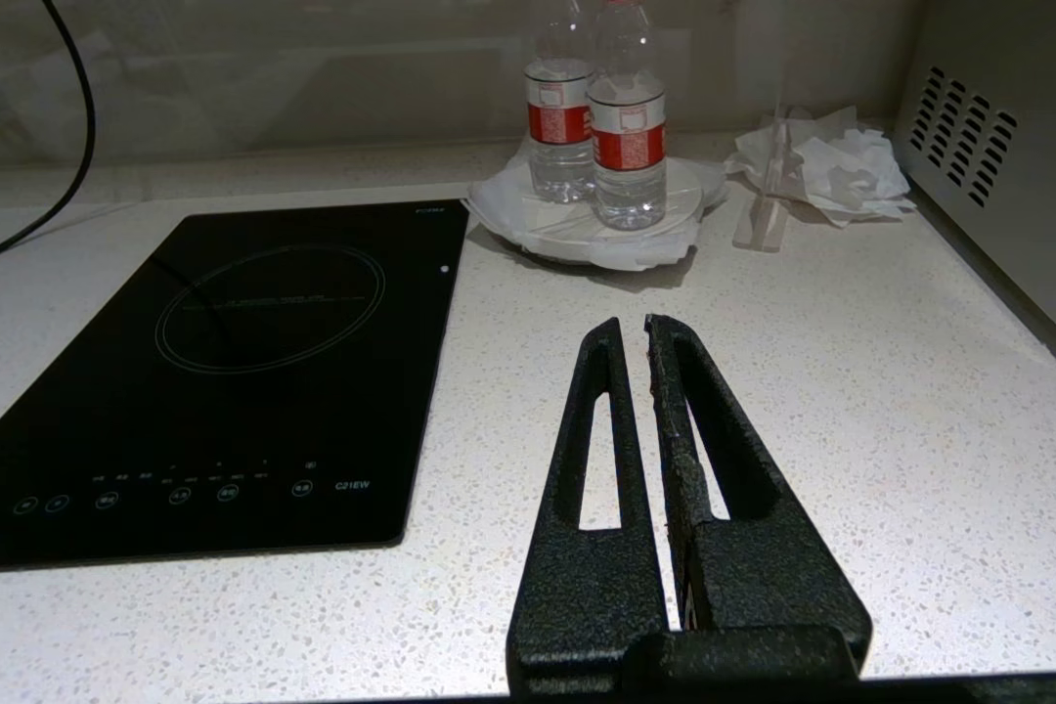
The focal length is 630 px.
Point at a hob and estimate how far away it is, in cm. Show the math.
Location: (220, 381)
Endpoints: (17, 398), (437, 371)
Size in the image = √((437 - 17)² + (398 - 371)²) = 421 px
True size ≈ 32.1 cm
Depth = focal length × true size / size in the image = 630 × 32.1 / 421 = 48.0 cm
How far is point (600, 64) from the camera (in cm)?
50.5
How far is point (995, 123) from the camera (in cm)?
52.8
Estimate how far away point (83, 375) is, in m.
0.495
